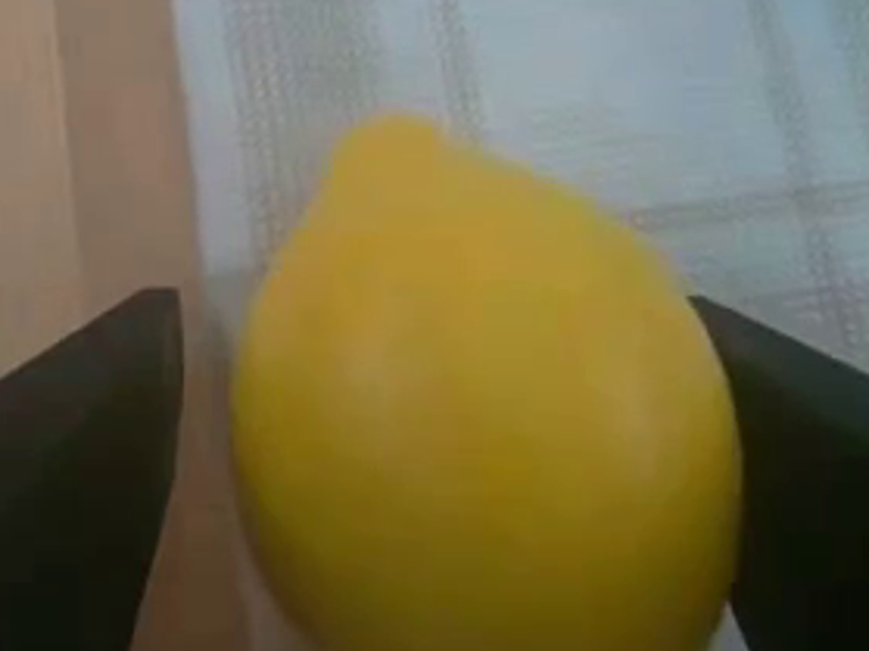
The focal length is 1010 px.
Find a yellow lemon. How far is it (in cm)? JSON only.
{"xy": [490, 456], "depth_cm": 7.8}
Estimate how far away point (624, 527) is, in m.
0.076
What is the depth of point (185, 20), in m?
0.125
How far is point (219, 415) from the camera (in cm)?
11.7
